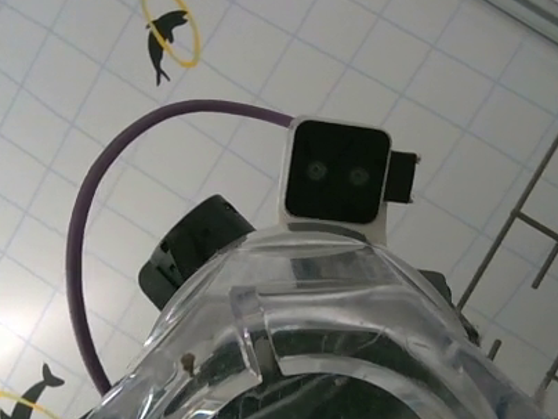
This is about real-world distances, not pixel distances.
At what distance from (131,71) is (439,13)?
1.278ft

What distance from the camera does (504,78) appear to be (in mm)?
639

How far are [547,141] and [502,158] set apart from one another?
0.184ft

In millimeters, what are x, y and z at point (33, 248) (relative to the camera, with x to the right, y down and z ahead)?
(-326, 52, 730)

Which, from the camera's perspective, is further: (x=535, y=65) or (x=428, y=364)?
(x=535, y=65)

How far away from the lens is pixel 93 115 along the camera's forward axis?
0.716 m

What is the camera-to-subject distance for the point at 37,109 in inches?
28.63

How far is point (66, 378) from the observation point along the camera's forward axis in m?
0.725

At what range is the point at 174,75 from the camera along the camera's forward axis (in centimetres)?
70.0

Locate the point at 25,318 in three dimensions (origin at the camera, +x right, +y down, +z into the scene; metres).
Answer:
(-0.341, 0.147, 0.733)

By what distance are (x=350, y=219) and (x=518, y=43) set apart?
514 millimetres

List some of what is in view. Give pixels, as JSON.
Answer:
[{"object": "clear glass", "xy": [311, 418]}]

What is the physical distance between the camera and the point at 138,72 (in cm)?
70.7

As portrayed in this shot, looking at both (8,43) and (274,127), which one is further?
(8,43)

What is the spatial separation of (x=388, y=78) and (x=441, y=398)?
62.0 cm

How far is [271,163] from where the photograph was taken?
683 mm

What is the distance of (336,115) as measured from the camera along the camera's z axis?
67.0cm

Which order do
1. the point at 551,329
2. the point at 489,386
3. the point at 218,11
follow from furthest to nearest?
1. the point at 218,11
2. the point at 551,329
3. the point at 489,386
